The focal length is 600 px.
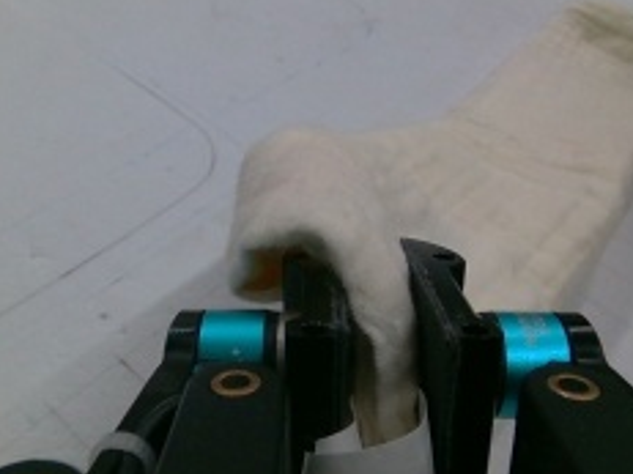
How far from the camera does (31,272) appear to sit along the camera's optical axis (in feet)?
0.54

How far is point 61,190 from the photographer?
0.19 metres

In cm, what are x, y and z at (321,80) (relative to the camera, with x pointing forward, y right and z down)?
(25.7, 0.2, -6.6)

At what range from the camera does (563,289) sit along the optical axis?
184mm

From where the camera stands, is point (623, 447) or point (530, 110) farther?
point (530, 110)

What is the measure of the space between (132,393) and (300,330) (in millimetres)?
81

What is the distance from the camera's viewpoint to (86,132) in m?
0.21

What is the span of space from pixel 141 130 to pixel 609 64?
209 mm

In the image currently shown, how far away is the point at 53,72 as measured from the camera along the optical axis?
22.9cm

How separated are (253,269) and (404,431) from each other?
0.131 feet

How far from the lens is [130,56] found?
24.6 centimetres

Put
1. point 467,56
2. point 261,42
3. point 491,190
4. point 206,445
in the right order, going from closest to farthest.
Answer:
1. point 206,445
2. point 491,190
3. point 261,42
4. point 467,56

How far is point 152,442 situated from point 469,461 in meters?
0.04

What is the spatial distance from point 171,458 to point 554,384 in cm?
4.5

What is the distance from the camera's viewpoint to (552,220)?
0.657ft

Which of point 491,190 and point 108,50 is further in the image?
point 108,50

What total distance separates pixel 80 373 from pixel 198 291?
3.9cm

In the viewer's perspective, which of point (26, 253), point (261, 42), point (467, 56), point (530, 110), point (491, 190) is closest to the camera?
point (26, 253)

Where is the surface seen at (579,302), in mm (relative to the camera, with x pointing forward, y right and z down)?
(191, 85, 21)

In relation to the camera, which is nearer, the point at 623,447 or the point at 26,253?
the point at 623,447

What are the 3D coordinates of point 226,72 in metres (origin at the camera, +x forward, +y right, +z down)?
(0.249, -0.037, -0.068)

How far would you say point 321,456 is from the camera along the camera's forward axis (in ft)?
0.27

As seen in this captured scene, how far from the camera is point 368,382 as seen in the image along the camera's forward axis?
0.311ft
